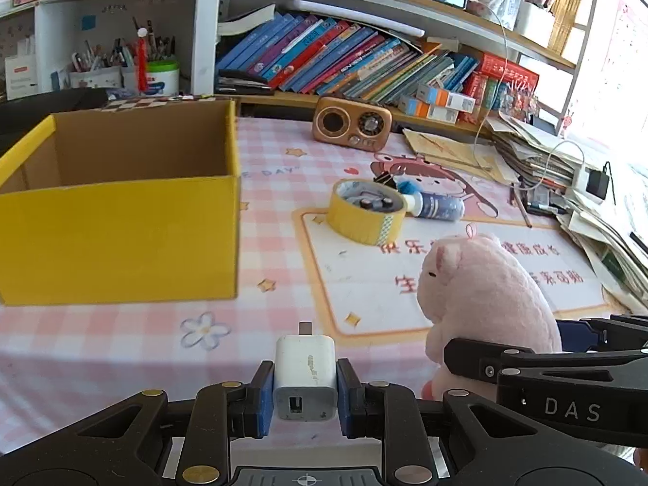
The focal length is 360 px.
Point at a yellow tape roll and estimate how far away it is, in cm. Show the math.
Location: (370, 227)
Edges: (329, 203), (402, 221)
Apparent span = sqrt((402 - 329)**2 + (221 - 203)**2) = 75 px
Real span ~ 8.5 cm
Depth = focal length * real span / apparent span = 360 * 8.5 / 75 = 40.8 cm
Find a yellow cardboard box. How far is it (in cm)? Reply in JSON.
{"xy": [101, 207], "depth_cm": 22.2}
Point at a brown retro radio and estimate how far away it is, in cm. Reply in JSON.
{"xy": [341, 121], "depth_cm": 59.3}
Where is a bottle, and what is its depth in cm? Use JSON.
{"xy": [422, 204], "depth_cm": 45.1}
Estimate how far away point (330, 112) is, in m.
0.585
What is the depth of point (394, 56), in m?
0.713
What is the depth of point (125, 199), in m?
0.222
